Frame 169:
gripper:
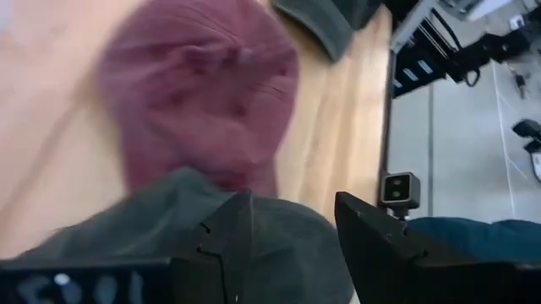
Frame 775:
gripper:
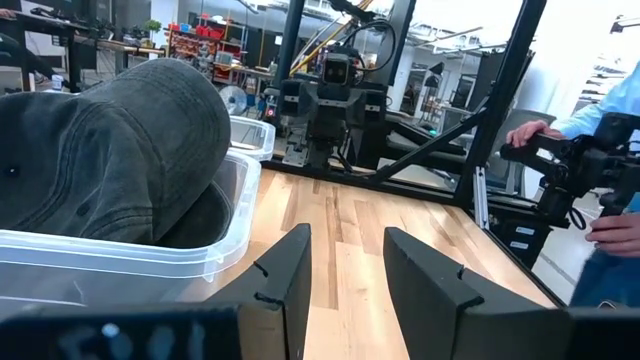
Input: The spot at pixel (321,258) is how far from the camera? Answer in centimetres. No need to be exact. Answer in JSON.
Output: {"estimate_cm": 46}
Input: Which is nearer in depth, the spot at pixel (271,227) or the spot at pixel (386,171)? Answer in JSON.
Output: {"estimate": "spot at pixel (271,227)"}
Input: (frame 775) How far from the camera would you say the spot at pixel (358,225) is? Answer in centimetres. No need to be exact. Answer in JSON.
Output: {"estimate_cm": 57}
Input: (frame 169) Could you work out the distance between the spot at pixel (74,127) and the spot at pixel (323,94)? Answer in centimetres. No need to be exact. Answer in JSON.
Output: {"estimate_cm": 37}
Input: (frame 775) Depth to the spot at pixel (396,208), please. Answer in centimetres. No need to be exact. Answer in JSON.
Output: {"estimate_cm": 67}
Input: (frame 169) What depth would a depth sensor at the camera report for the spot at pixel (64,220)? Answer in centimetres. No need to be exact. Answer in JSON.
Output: {"estimate_cm": 22}
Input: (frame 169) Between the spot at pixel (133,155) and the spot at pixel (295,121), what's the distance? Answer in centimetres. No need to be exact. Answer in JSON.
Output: {"estimate_cm": 24}
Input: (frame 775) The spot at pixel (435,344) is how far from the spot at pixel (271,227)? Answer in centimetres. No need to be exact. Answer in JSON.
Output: {"estimate_cm": 44}
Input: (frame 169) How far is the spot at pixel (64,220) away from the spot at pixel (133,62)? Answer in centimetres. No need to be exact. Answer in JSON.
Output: {"estimate_cm": 16}
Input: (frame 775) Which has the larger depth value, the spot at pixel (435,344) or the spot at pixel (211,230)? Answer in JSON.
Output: {"estimate": "spot at pixel (211,230)"}
